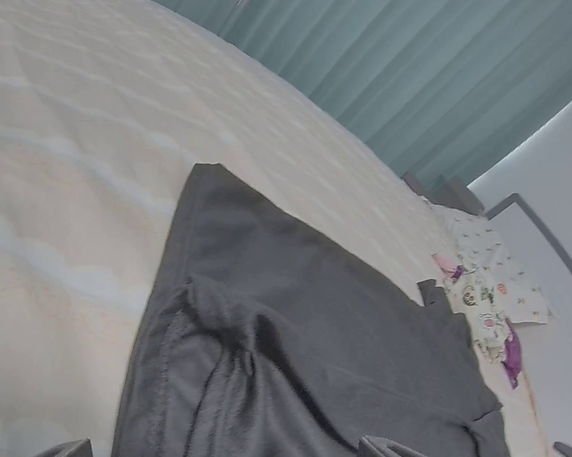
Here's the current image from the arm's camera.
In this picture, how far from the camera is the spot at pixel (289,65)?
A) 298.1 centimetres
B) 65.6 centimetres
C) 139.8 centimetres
C)
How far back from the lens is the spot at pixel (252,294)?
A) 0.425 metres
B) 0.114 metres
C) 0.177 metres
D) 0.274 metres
C)
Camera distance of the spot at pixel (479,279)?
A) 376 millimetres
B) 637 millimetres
B)
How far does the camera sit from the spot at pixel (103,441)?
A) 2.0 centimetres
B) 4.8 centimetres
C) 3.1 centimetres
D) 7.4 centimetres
D)
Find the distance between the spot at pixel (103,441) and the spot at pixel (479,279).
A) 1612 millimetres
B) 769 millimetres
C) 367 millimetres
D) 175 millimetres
B)
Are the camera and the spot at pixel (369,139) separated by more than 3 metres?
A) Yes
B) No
B)
